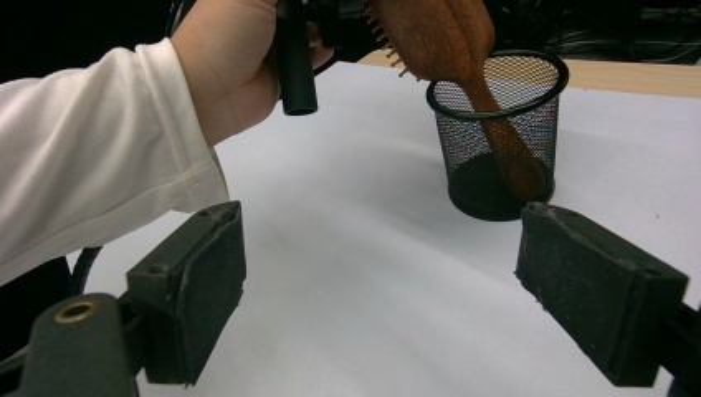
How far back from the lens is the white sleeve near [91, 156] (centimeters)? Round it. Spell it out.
Eighteen centimetres.
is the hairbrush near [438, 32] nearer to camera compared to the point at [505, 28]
Yep.
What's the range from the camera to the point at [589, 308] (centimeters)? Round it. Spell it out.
Seven centimetres.
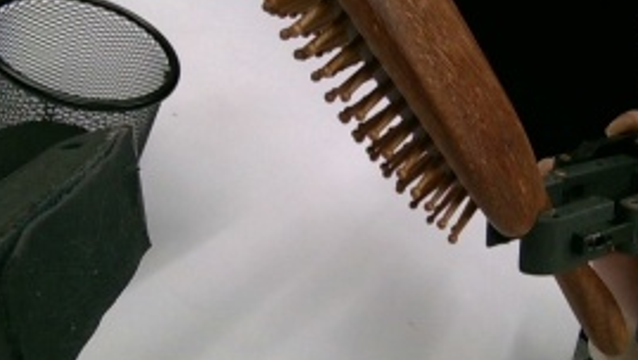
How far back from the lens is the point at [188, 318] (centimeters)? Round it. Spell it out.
Twenty-nine centimetres.
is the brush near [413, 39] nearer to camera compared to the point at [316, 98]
Yep.
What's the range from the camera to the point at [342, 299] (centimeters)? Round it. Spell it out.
Thirty-five centimetres.
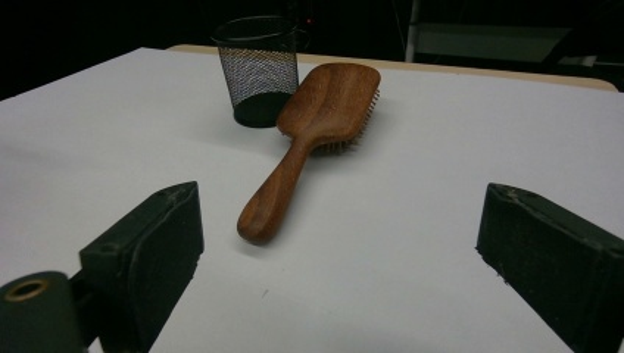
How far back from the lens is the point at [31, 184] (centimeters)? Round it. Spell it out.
Thirty centimetres.
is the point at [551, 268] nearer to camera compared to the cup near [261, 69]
Yep.
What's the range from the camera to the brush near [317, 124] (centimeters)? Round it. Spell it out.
Twenty-eight centimetres.
